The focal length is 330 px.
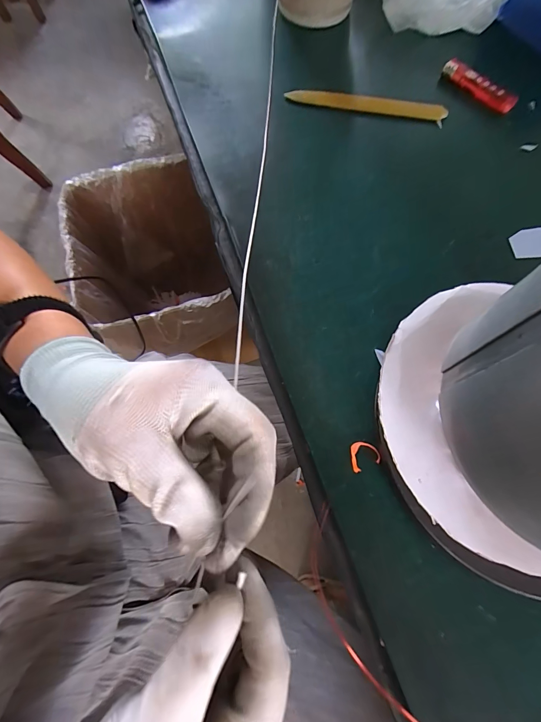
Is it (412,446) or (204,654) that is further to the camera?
(412,446)

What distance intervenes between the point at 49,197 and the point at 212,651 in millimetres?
1650

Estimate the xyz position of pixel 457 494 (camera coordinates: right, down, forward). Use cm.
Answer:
(11.9, 8.5, 21.1)

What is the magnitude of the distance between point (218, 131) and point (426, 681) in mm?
468

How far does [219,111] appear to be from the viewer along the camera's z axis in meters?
0.35

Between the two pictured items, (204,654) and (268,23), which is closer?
(204,654)

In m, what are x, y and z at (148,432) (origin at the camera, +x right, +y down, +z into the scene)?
(-0.058, 0.034, 0.157)

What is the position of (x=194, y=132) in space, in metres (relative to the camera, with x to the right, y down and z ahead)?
(-0.080, -0.239, 0.346)

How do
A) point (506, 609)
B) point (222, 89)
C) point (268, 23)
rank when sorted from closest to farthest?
1. point (506, 609)
2. point (222, 89)
3. point (268, 23)

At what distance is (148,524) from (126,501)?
0.03 metres

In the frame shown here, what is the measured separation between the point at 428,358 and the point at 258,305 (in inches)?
5.31

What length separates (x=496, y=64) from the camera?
374 millimetres

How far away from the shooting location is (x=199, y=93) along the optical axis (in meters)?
0.36

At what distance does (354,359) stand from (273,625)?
17.4 centimetres

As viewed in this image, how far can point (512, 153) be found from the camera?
33.2 centimetres

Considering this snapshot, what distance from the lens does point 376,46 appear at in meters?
0.40

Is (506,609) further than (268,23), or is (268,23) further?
(268,23)

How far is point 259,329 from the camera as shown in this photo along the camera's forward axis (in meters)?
0.27

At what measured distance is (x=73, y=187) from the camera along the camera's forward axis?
71.0 centimetres

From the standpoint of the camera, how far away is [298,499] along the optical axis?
3.100 ft

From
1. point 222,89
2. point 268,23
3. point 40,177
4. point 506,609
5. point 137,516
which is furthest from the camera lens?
point 40,177

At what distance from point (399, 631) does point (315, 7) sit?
596 millimetres

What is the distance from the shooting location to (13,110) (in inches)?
55.56
